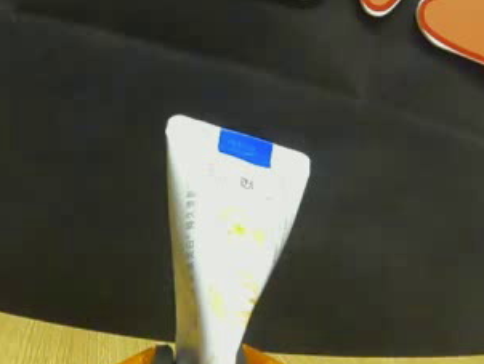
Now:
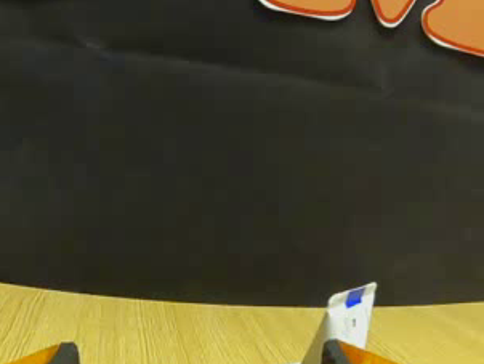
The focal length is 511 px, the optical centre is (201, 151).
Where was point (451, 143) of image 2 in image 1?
[436, 166]
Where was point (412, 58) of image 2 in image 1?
[401, 59]
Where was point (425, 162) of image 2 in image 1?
[402, 187]
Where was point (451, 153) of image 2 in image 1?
[435, 178]
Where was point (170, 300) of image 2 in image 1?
[66, 326]
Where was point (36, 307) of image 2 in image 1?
out of view
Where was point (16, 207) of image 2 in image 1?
out of view
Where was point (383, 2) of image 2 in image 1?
out of view
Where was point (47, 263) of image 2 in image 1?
out of view
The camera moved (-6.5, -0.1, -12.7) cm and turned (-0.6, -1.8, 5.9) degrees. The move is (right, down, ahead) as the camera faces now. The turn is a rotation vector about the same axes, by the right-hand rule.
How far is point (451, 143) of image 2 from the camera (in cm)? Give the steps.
Match in image 1: (436, 166)
Lens distortion: too large to triangulate
Estimated depth ≈ 63.7 cm
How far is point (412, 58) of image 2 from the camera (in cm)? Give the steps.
Match in image 1: (401, 59)
Lens distortion: too large to triangulate
Estimated depth ≈ 61.3 cm
